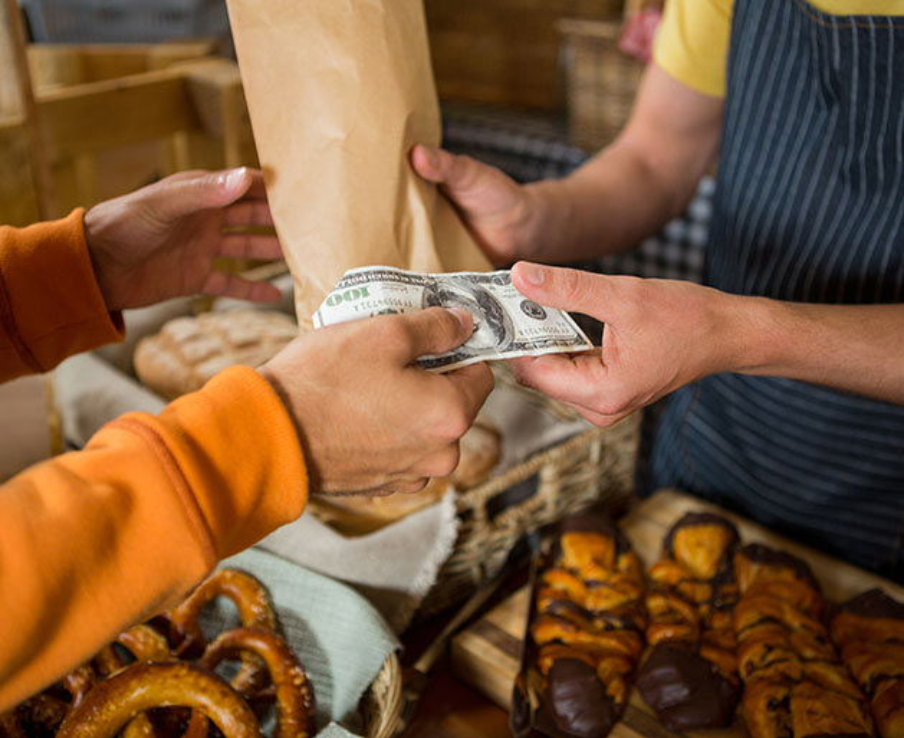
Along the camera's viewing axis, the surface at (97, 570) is 56.6 centimeters out.
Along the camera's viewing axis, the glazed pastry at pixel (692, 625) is 83.9 centimeters out.
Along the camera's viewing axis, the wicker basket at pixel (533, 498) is 93.3 centimeters out.
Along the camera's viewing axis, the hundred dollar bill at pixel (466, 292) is 70.8 centimeters out.
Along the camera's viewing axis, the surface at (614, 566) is 88.0 centimeters out.
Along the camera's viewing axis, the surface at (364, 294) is 67.7 centimeters out.
